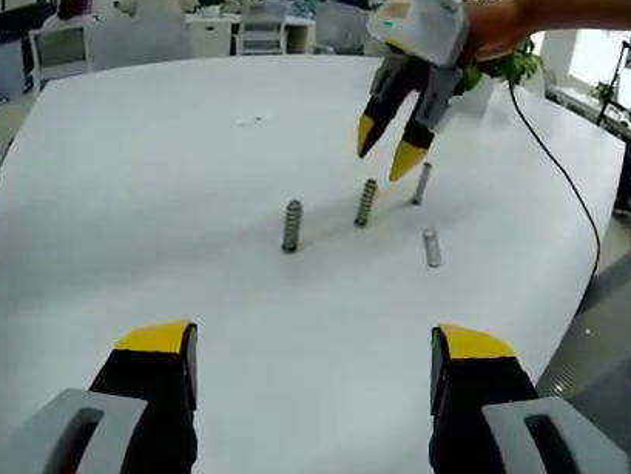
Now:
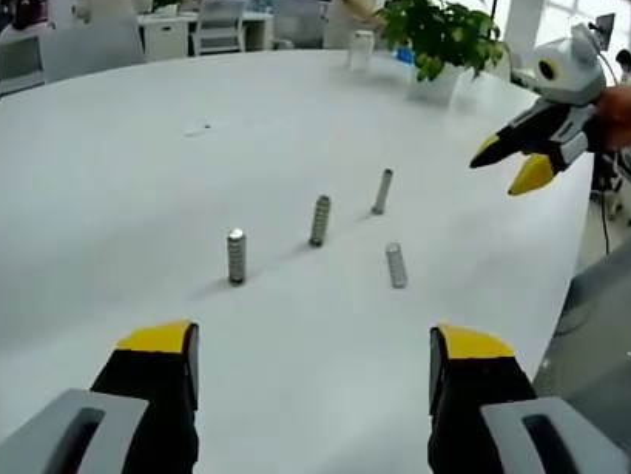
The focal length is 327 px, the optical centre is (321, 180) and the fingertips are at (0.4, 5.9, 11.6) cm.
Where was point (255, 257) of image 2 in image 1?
[306, 229]
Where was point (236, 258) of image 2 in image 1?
[292, 226]
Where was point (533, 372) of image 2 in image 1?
[541, 367]
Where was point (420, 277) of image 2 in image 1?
[454, 260]
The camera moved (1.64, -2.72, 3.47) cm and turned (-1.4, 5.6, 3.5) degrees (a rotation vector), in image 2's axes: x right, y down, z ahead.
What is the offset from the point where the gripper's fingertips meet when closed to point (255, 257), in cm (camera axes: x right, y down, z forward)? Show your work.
Same point in image 1: (306, 229)
Lens distortion: small
With the camera's turn undone = (306, 229) rotated by (1.4, -5.6, -3.5) degrees = (277, 223)
Parallax in y = 223 - 257 = -34 px
Pixels from centre = 223 - 180 = 43 px
Depth = (focal length · move down - pixels from centre · move ahead) / parallax = (327 · (-2.72) - 43 · 3.47) / (-34) = (-889.44 - 149.21) / (-34) = -1038.65 / (-34) = 30.5 cm
Right of the camera ≈ -6.4 cm
Down from the camera ≈ 7.4 cm
Offset = (right, down, depth) - fingertips = (-6.4, 7.4, 30.5) - (0.4, 5.9, 11.6) = (-6.8, 1.5, 18.9) cm
Would closing now pinch that exact spot? no
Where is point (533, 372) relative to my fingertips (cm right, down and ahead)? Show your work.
Same point in image 1: (541, 367)
Lens distortion: too large to triangulate
Estimated depth ≈ 21.5 cm
Right of the camera ≈ 19.6 cm
Down from the camera ≈ 17.8 cm
Offset = (right, down, depth) - fingertips = (19.6, 17.8, 21.5) - (0.4, 5.9, 11.6) = (19.2, 11.9, 9.9) cm
Would closing now pinch that exact spot? no
